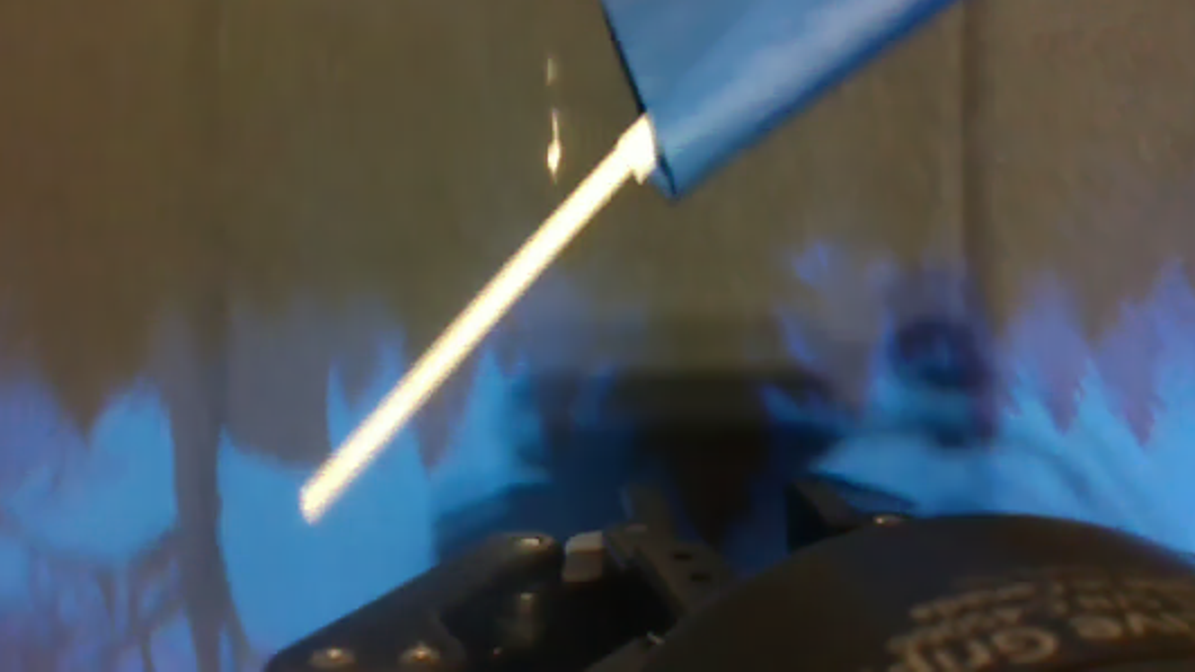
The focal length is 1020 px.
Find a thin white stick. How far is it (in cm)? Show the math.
Pixel: (632, 161)
Edges: (305, 517), (653, 136)
Span in pixels = sqrt((653 - 305)**2 + (517 - 136)**2) = 516 px
True span ~ 15.8 cm
Distance from the camera = focal length * true span / span in pixels = 1020 * 15.8 / 516 = 31.2 cm
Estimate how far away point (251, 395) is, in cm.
31.4
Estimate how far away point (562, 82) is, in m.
0.311
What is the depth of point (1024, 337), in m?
0.310
